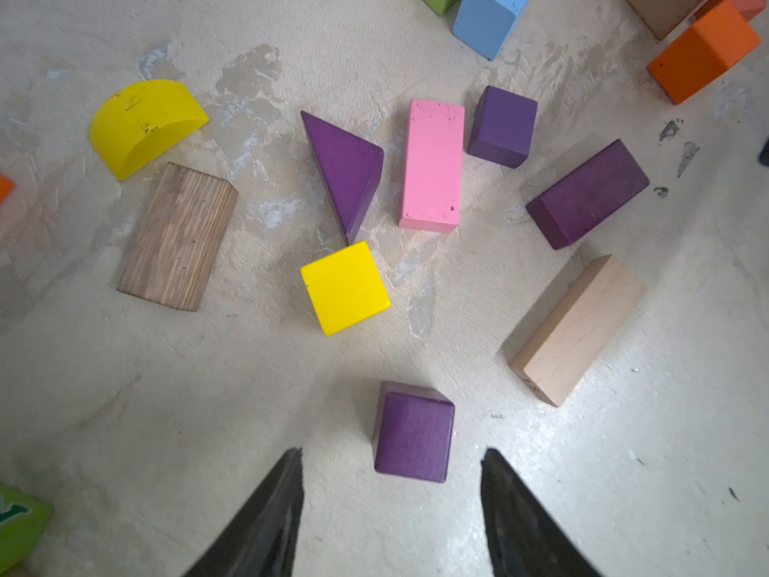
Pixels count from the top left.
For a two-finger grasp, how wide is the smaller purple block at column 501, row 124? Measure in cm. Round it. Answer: My estimate is 3 cm.
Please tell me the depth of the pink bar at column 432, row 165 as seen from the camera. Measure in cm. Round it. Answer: Close to 16 cm.
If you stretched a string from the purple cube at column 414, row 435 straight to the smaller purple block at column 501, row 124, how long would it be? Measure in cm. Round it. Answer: Somewhere around 15 cm.
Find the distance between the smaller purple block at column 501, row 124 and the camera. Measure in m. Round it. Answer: 0.17 m.
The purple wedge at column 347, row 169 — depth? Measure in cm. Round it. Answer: Close to 14 cm.
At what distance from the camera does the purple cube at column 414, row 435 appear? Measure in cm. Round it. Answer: It's roughly 13 cm from the lens.
